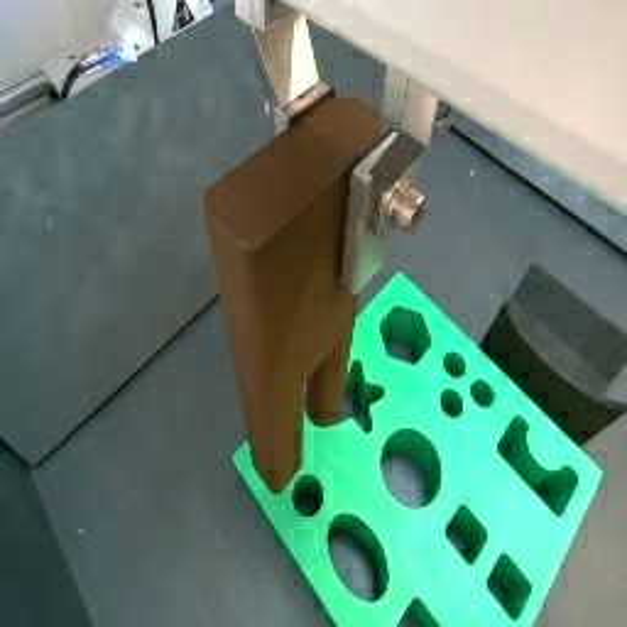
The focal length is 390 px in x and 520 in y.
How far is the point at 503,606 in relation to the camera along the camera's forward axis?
31.5cm

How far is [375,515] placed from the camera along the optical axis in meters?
0.314

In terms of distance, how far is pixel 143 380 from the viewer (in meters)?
0.422

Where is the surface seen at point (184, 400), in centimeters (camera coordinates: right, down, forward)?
(-13.1, 6.8, 41.2)

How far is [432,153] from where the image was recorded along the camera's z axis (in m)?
0.580

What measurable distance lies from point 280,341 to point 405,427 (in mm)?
237

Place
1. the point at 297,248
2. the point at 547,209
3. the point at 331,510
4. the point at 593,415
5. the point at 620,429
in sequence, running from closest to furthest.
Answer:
the point at 297,248 < the point at 331,510 < the point at 593,415 < the point at 620,429 < the point at 547,209

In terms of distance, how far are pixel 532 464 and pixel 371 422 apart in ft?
0.475

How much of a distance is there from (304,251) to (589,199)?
577 mm

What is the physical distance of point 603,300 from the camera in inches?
18.27

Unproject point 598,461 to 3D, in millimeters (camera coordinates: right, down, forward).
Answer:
(294, 110, 381)

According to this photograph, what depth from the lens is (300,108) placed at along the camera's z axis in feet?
0.436

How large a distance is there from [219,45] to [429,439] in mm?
385

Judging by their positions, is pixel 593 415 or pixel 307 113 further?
pixel 593 415

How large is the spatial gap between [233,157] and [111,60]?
11.59 inches

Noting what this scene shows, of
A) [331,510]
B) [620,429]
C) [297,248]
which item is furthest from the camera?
[620,429]

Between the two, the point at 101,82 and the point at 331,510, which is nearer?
the point at 331,510

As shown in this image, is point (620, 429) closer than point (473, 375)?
No

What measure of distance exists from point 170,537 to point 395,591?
0.205m

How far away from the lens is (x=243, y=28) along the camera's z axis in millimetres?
441

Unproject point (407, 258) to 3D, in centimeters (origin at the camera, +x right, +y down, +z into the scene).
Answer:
(13.0, -5.6, 49.3)

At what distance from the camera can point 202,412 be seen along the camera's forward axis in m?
0.406

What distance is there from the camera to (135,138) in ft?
1.287
